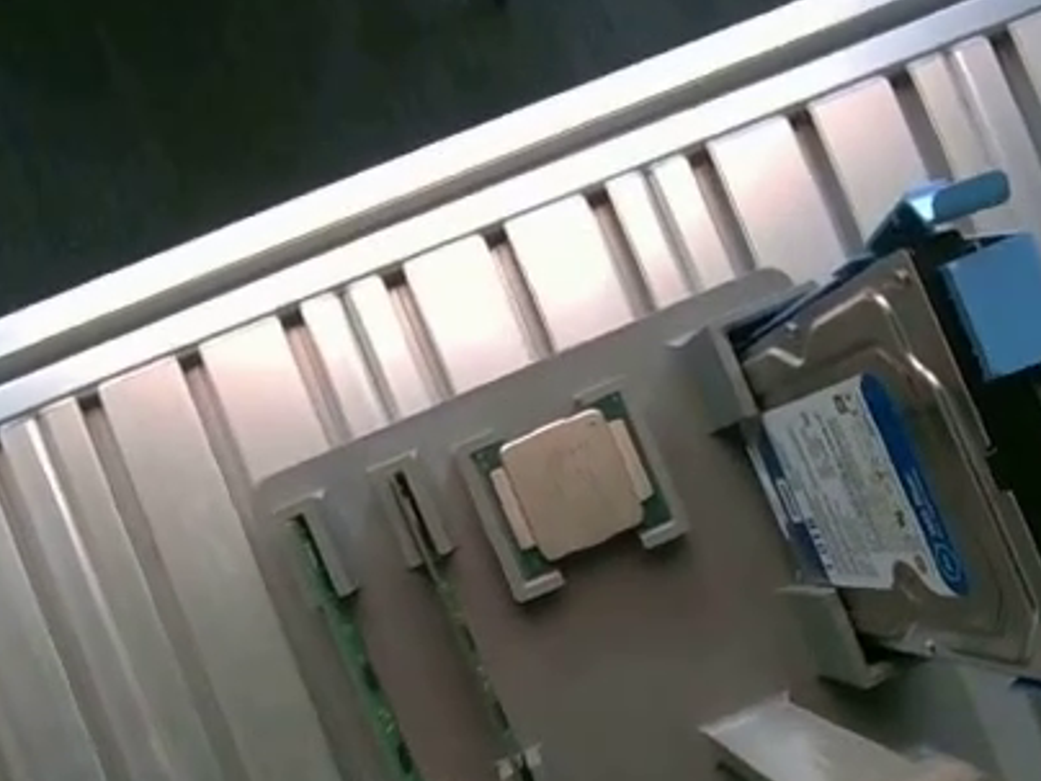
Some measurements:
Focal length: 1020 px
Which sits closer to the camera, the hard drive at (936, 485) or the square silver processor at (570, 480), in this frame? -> The hard drive is closest.
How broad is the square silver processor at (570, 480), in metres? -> 0.049m or so.
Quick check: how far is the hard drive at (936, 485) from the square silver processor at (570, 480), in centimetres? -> I'd say 13.0cm.
